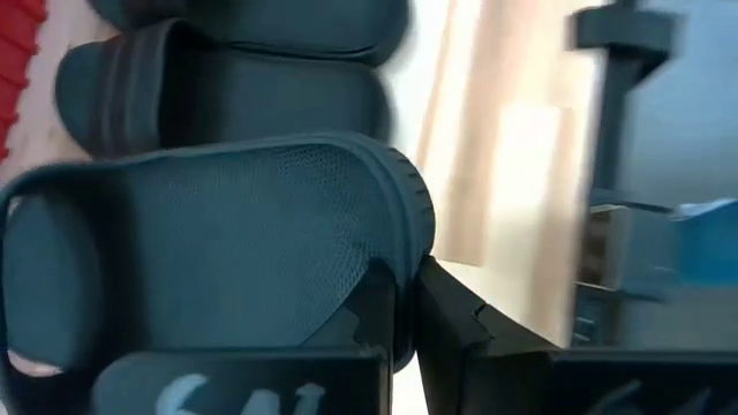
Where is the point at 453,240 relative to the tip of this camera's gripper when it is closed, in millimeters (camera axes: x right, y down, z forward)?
(46, 1, 147)

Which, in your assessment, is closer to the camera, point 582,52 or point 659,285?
point 659,285

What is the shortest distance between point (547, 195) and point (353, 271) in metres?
0.182

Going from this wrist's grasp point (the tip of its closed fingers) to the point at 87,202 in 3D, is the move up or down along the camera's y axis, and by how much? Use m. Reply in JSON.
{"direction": "up", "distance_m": 0.023}

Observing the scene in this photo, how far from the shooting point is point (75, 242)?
0.536 feet

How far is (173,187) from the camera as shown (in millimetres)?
150

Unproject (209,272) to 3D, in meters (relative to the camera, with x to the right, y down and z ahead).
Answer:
(-0.065, 0.025, 0.149)

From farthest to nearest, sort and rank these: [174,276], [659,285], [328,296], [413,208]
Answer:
[659,285] > [174,276] > [328,296] > [413,208]

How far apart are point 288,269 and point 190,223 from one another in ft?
0.158

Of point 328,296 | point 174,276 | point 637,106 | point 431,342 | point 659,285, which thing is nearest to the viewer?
point 431,342

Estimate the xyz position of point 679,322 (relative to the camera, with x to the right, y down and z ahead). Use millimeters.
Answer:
(169, 61, 202)

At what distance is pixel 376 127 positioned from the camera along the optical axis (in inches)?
9.62

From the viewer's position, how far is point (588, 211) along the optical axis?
9.56 inches

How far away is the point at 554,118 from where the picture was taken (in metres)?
0.258

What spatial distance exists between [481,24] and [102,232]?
276 mm

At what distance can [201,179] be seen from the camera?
14.5 cm

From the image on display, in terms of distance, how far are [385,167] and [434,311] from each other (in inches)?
1.77

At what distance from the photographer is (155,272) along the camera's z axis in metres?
0.158

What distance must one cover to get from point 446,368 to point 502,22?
0.919ft

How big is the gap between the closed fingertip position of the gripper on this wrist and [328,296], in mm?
33

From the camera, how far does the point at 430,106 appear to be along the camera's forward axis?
0.904 ft

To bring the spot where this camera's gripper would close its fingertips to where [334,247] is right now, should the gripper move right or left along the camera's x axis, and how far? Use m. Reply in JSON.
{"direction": "left", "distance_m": 0.022}

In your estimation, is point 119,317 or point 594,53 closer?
point 119,317

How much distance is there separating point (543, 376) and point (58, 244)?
198 mm

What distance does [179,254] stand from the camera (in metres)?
0.153

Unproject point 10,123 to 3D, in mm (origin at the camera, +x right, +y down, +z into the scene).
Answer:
(-298, -72, 305)

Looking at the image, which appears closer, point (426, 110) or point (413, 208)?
point (413, 208)
